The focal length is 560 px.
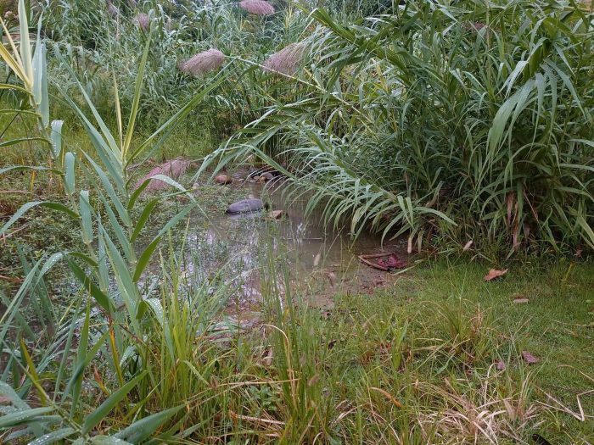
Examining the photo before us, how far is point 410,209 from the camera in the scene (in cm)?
287

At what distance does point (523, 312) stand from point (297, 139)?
2.78 meters

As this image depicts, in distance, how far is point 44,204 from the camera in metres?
1.45

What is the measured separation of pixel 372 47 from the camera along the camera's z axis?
290cm

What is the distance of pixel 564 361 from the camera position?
78.2 inches

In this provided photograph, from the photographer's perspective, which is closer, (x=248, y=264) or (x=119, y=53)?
(x=248, y=264)

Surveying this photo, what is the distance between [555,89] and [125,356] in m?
2.01

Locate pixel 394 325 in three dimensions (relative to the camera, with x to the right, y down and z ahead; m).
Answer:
(0.37, 0.39, 2.14)

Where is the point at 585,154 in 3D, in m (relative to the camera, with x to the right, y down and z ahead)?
(1.45, -0.34, 2.80)

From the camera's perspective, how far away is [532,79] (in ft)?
8.11

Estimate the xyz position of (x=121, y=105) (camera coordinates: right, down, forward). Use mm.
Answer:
(-1992, -1331, 6328)

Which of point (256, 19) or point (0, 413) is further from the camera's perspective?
point (256, 19)

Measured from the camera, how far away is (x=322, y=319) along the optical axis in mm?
2236

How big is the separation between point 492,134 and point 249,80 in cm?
375

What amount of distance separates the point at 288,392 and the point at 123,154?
32.6 inches

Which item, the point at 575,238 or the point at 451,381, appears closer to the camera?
the point at 451,381

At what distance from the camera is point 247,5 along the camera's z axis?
216 inches

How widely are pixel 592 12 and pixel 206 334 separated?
2.22 metres

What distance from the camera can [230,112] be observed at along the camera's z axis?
584 cm

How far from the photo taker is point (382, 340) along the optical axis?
6.23 feet

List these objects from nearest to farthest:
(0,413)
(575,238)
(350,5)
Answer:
(0,413), (575,238), (350,5)

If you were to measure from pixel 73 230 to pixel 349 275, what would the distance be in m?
1.71

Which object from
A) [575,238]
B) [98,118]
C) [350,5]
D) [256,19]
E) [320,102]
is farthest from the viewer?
[256,19]
